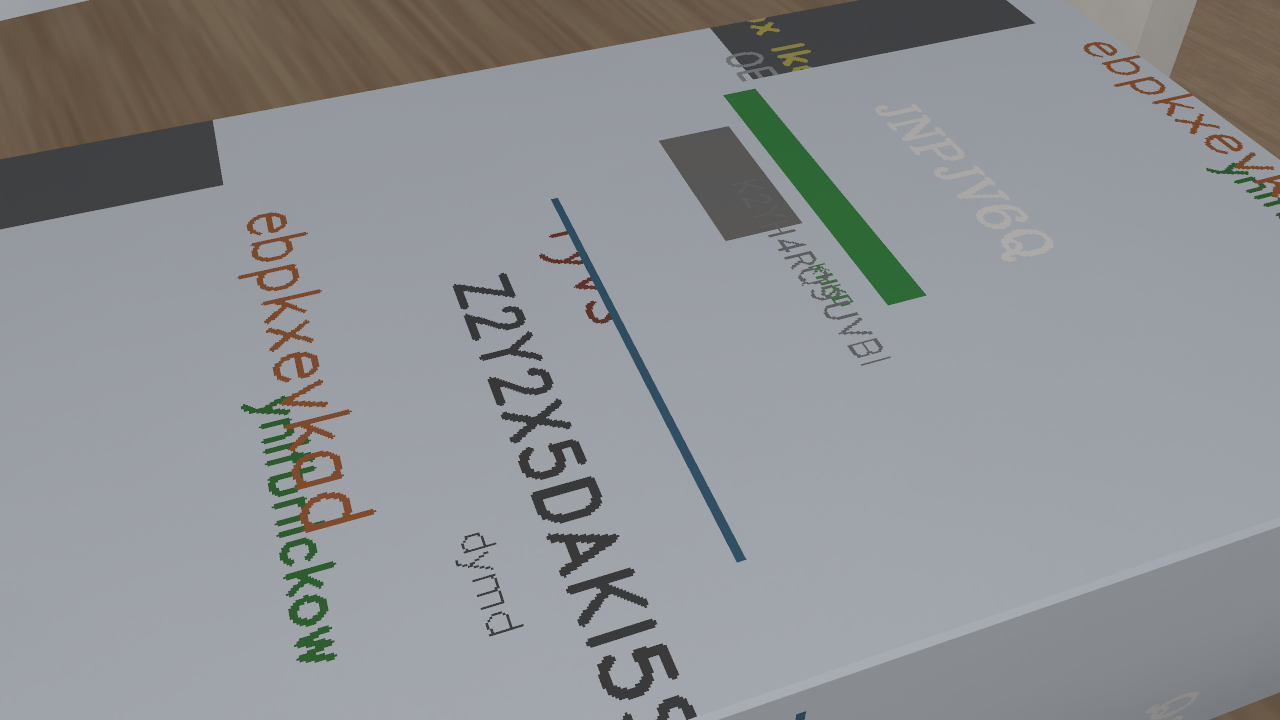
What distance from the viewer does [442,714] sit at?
128mm

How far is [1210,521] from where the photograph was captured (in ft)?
0.481

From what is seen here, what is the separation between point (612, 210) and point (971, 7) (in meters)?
0.106

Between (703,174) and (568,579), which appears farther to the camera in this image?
(703,174)

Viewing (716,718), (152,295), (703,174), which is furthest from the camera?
(703,174)

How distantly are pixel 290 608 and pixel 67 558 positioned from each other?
0.031m

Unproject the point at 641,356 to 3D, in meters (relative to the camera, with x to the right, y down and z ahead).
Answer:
(0.000, -0.001, 0.169)

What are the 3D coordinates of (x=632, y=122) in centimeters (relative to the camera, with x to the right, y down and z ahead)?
(-0.1, -4.5, 21.5)

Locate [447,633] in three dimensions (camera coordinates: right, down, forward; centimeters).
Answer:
(-2.3, 3.3, 13.5)

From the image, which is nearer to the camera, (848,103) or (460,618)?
(460,618)

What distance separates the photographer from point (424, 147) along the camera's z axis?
210 mm

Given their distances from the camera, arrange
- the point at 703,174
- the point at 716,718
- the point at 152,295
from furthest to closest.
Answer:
the point at 703,174 → the point at 152,295 → the point at 716,718

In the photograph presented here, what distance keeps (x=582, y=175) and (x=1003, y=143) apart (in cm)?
7.8

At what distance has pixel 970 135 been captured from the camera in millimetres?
211

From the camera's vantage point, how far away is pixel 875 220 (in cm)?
19.3

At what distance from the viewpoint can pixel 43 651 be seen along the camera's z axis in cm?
13.4

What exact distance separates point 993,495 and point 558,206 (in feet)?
0.291

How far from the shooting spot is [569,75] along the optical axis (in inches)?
8.97

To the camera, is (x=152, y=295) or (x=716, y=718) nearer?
(x=716, y=718)

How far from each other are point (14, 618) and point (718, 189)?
12.6cm

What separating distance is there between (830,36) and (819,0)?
0.154m

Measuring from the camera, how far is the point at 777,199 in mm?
197

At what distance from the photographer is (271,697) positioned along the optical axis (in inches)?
5.10
